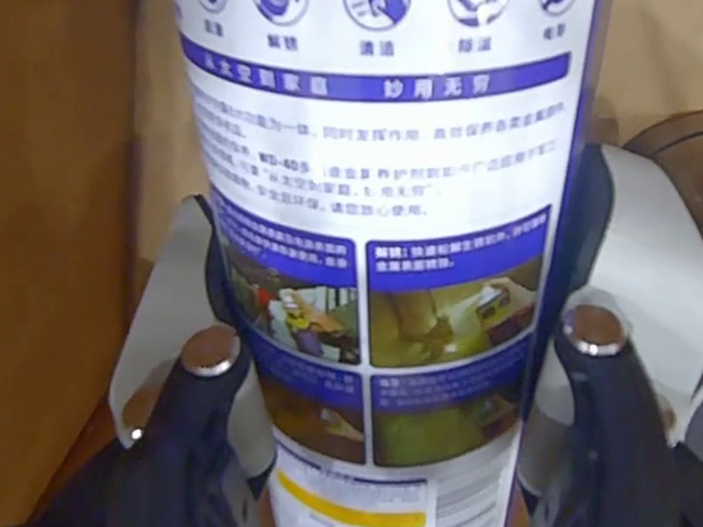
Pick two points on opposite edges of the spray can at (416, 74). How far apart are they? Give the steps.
Real size ≈ 5.2 cm
Endpoints: (187, 71), (593, 77)
Size in pixels = √((593 − 187)² + (77 − 71)²) = 406 px
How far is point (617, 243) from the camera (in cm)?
8.8
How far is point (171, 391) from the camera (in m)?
0.081
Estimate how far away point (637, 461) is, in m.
0.069
